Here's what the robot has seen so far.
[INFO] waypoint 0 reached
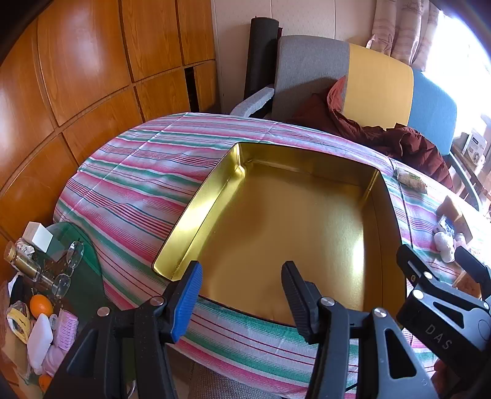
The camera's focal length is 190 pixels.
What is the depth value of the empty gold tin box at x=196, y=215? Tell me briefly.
It's about 25.6 centimeters away.
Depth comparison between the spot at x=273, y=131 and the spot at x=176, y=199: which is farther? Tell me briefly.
Farther: the spot at x=273, y=131
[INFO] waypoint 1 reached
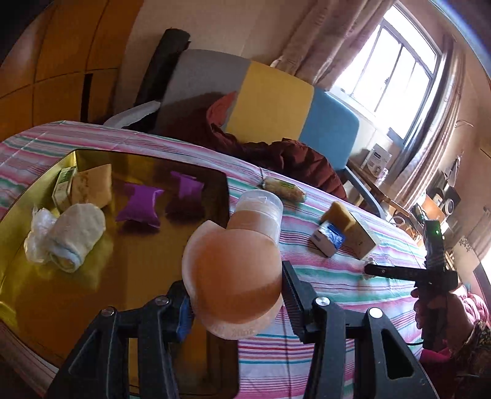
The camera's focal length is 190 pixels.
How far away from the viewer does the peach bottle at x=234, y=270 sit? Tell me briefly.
It's 9.1 centimeters away.
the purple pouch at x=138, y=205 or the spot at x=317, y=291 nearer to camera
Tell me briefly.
Going with the purple pouch at x=138, y=205.
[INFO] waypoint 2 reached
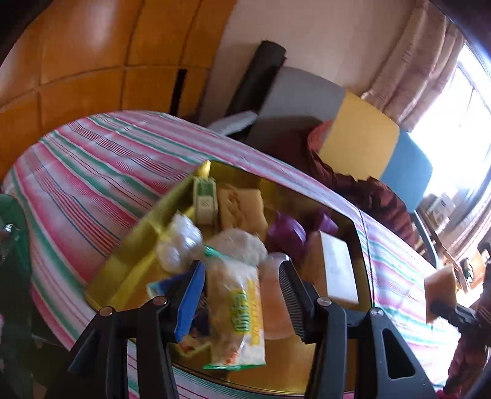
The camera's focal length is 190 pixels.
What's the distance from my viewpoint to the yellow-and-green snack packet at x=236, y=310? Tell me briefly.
It's roughly 12.9 centimeters from the lens.
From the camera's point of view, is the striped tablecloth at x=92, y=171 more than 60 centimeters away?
No
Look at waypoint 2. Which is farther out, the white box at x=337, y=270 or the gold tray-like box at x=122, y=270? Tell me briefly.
the white box
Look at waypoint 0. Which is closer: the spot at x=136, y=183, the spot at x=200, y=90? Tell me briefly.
The closer one is the spot at x=136, y=183.
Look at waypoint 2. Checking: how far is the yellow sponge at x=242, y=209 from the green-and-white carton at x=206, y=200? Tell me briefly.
They're about 5.0 centimeters apart.
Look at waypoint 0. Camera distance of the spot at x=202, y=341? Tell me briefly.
Roughly 17.1 centimeters.
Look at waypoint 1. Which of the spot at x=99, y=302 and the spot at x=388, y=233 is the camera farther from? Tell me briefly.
The farther one is the spot at x=388, y=233.
